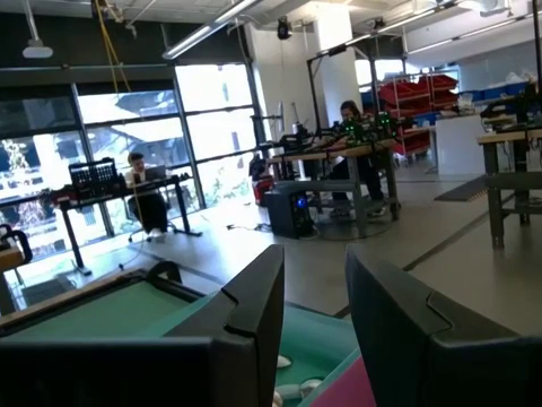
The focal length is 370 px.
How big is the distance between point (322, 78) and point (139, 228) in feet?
11.116

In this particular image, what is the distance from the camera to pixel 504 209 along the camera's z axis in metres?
2.637

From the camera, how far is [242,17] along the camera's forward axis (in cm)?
563.2

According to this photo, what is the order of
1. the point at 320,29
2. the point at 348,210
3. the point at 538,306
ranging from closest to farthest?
the point at 538,306 → the point at 348,210 → the point at 320,29

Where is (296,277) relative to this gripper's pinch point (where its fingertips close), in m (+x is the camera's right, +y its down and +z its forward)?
(0.187, 0.564, 2.805)

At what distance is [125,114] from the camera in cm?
522.1

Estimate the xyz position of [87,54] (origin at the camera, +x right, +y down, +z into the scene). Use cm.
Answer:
(-241.3, -195.6, 496.4)

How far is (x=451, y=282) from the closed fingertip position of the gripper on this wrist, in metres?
2.518

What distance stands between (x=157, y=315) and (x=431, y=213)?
3689 mm

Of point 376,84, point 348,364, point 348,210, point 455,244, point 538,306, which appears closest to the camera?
point 348,364

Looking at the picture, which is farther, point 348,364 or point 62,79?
point 62,79

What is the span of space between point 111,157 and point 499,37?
5606 millimetres

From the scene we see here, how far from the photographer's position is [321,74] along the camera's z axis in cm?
548.2

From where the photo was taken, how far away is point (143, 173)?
5.071m

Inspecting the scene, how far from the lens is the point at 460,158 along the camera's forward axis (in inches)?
199.22

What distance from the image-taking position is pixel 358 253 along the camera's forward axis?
0.316ft

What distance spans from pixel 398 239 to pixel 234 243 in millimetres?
1735

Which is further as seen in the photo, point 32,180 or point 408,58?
point 408,58

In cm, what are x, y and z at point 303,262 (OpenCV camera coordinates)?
(28.1, 51.3, 319.9)

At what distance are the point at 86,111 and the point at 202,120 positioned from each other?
1588 millimetres

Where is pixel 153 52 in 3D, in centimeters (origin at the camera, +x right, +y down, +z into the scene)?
(-169.1, -216.6, 538.8)

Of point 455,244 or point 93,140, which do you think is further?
point 93,140

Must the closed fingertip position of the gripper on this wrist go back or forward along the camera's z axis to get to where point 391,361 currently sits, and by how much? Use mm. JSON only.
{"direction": "back", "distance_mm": 34}

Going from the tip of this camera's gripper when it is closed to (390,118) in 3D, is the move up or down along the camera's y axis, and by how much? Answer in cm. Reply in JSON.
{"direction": "up", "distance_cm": 86.5}

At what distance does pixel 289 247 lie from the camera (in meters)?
3.712

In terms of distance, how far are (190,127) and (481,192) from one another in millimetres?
4080

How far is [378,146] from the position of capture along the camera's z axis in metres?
3.520
